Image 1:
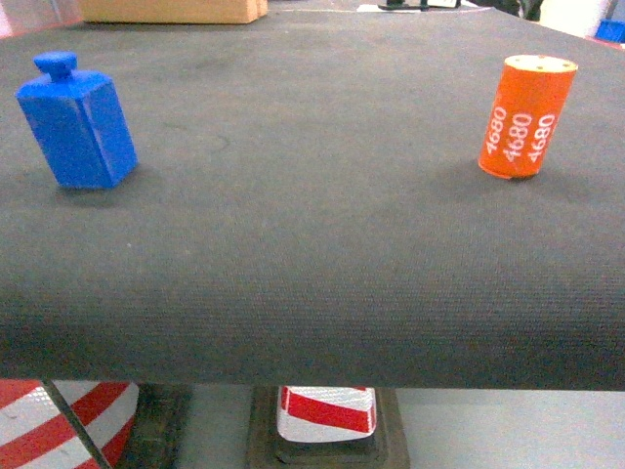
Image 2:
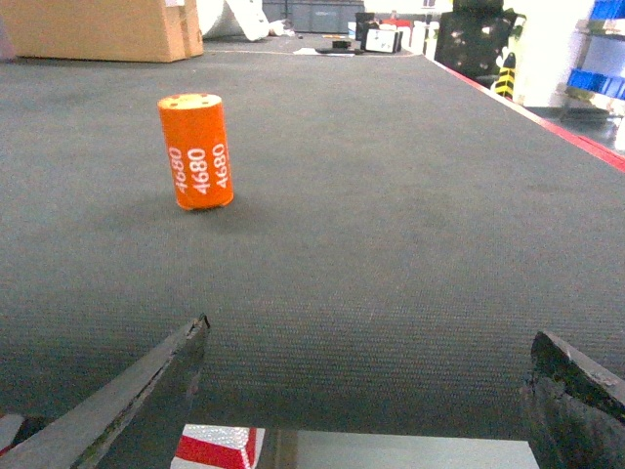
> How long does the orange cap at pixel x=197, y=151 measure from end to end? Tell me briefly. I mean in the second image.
Along its longest axis, the orange cap at pixel x=197, y=151 measures 8.8 cm.
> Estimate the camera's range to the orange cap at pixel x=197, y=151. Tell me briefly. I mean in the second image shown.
Measured from the camera, the orange cap at pixel x=197, y=151 is 28.6 cm away.
